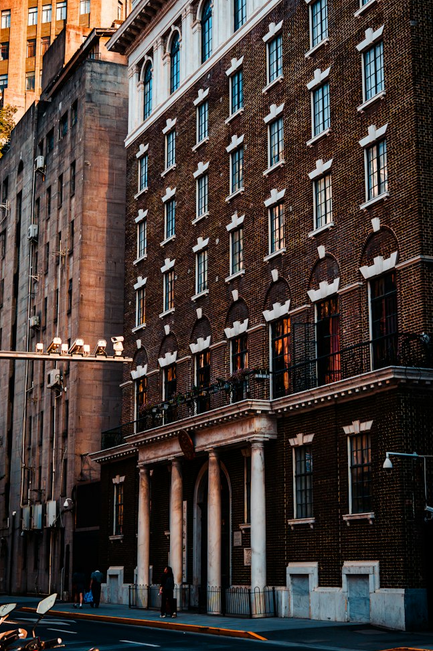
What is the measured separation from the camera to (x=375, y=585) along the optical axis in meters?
32.6

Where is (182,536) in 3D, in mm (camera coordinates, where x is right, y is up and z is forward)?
(-1366, -8437, 45440)

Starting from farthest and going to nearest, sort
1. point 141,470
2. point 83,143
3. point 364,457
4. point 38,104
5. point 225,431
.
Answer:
point 38,104 > point 83,143 > point 141,470 > point 225,431 > point 364,457

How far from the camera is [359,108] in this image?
120 feet

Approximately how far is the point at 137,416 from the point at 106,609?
9.15 m

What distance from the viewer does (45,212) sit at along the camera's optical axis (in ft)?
237

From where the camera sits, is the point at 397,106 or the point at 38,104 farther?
the point at 38,104

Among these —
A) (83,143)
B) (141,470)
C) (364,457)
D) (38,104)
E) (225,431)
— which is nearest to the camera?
(364,457)

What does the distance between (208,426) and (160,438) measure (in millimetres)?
4929

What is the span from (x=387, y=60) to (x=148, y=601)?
83.0ft

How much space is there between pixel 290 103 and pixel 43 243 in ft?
112

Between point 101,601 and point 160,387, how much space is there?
1129 centimetres

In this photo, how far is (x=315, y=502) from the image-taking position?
36.5 metres

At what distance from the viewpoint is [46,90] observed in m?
75.9

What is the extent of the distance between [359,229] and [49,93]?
43440 millimetres

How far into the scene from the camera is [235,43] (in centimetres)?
4655

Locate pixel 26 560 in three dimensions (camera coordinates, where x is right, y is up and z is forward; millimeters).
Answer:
(-11785, -14507, 70438)

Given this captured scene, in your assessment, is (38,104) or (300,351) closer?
(300,351)

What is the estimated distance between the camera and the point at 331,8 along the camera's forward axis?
3890 cm

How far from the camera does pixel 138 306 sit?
5533 centimetres

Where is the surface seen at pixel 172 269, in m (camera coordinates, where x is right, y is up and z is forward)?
(-2.01, 2.60, 51.44)

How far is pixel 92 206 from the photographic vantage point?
6276 centimetres

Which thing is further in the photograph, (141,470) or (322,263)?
(141,470)
